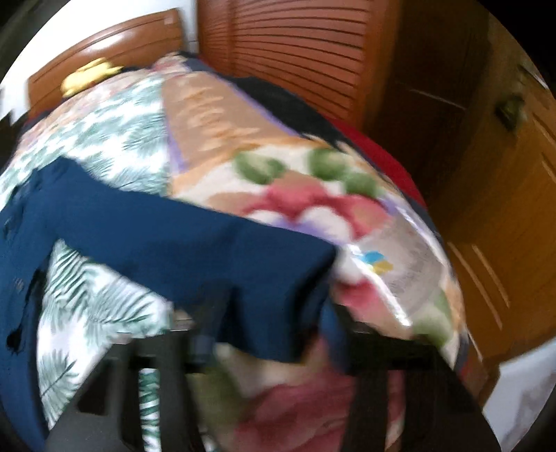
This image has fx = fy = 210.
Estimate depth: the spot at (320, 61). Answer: 31.2 cm
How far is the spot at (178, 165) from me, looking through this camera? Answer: 24.5 cm
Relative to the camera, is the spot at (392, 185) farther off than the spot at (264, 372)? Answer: yes
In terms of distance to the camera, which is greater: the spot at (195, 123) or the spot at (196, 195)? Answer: the spot at (195, 123)
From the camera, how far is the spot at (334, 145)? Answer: 25.5 cm
